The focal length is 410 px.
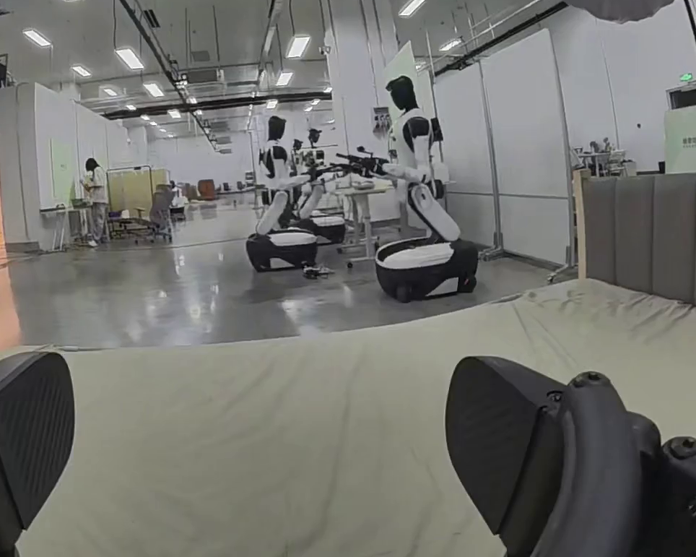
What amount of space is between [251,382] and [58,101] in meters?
8.016

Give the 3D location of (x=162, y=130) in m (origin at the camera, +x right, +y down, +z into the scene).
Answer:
(-3.645, -2.856, 7.137)

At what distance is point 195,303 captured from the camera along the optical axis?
10.714 feet

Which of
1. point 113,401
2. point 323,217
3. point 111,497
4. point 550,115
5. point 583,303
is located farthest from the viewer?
point 323,217

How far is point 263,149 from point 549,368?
3654mm

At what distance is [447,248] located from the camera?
9.459 feet

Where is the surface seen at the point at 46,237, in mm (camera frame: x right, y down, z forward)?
(-5236, -461, 5874)

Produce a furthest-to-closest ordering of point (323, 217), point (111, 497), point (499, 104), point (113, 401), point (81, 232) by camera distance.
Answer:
point (81, 232), point (323, 217), point (499, 104), point (113, 401), point (111, 497)

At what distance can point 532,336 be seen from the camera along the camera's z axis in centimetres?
103.0

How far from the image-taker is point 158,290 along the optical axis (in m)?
3.732

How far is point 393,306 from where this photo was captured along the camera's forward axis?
2.896 m

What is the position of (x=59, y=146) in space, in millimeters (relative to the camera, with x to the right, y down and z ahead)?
(-5387, -2267, 6076)

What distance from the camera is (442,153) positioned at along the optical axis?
4.511m

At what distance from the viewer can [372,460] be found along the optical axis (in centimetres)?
64.8

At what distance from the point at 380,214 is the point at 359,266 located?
2075mm

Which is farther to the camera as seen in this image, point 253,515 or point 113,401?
point 113,401

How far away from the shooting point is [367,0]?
222.77 inches

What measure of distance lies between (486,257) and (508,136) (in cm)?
111.2

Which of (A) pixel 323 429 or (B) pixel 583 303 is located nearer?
(A) pixel 323 429

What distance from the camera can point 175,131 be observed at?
7.205 m

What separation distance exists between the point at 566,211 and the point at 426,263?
3.788ft

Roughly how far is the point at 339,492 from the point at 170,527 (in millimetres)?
241

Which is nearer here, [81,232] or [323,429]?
[323,429]
